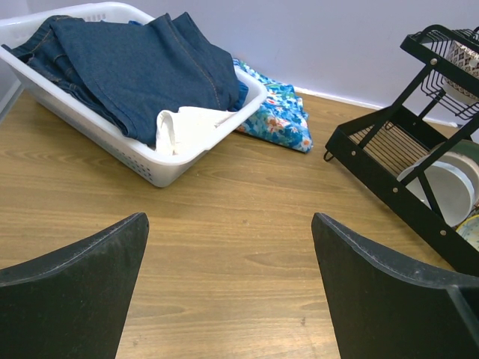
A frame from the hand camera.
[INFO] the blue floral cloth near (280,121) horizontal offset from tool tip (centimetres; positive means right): 7.9
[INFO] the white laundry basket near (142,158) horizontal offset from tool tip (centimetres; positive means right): -10.8
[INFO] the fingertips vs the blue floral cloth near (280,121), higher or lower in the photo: lower
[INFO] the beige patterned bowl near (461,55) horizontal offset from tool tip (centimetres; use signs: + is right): 29.6
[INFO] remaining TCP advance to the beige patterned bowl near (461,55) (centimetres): 29.2
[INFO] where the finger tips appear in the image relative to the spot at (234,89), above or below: below
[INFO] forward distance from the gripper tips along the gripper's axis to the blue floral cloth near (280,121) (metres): 0.358
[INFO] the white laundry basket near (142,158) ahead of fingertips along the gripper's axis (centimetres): 15.7
